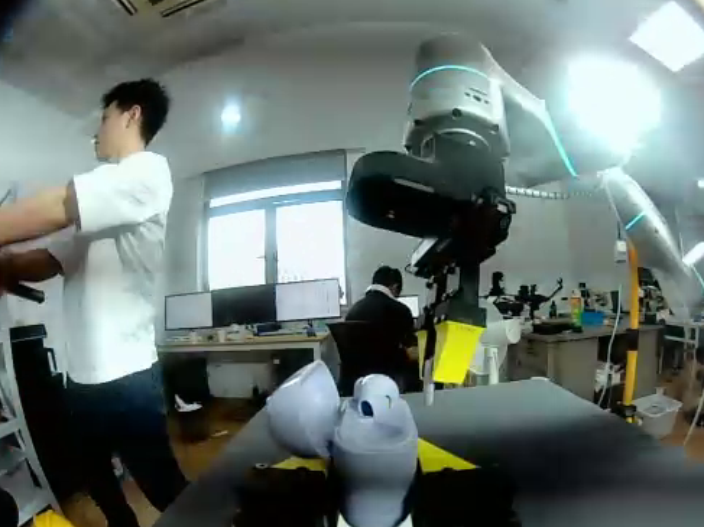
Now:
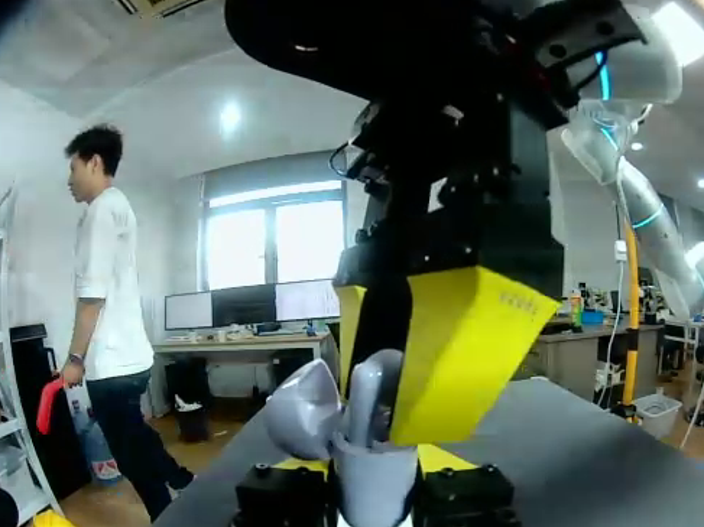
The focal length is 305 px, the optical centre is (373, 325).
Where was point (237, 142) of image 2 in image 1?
[239, 141]
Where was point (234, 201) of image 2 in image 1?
[235, 201]
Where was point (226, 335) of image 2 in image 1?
[226, 335]
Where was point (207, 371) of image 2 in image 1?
[207, 371]
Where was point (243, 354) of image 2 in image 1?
[243, 354]
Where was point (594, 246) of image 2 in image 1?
[595, 246]
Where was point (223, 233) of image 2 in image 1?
[223, 232]
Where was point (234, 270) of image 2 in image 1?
[234, 270]
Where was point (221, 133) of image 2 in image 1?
[223, 133]
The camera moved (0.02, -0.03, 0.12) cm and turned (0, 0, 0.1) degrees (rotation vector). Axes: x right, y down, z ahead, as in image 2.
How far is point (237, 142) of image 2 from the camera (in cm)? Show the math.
Same point in image 1: (239, 141)
Lens distortion: too large to triangulate
Estimated depth ≈ 233.2 cm
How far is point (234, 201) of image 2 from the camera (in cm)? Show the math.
Same point in image 1: (235, 201)
Lens distortion: too large to triangulate
Estimated depth ≈ 290.2 cm
